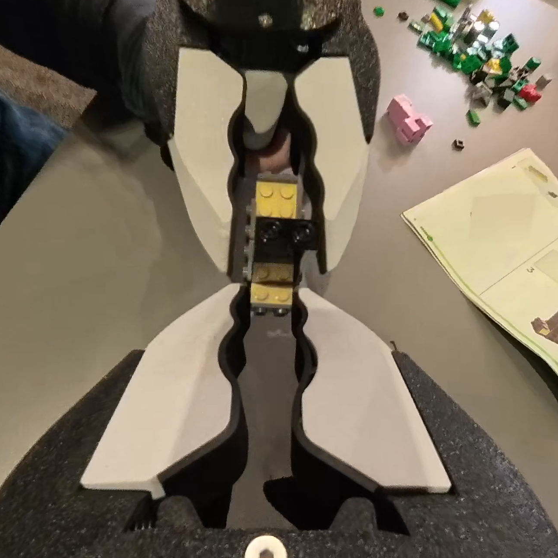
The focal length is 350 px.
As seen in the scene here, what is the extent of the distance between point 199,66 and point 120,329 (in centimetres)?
13.8

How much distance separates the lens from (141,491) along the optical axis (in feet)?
0.19

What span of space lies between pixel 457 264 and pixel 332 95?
0.18 m

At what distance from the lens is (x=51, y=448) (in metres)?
0.06

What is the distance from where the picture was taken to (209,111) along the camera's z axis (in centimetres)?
14.6

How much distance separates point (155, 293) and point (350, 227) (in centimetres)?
12.7

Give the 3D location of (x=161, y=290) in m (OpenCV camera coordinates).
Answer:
(-0.073, 0.009, 0.214)

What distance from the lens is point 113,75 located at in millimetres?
243

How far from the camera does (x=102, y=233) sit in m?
0.22

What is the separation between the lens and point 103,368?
0.613 feet

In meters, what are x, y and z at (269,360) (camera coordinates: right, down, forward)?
(-0.006, 0.052, 0.210)

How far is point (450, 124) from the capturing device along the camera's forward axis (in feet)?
1.14

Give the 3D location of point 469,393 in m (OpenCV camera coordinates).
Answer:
(0.128, 0.079, 0.231)

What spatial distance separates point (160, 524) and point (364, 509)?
34 mm

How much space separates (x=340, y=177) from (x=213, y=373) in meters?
0.10

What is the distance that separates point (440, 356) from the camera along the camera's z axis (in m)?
0.24

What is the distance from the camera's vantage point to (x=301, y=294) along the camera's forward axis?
11.9cm

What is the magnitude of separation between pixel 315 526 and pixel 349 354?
5.51 inches
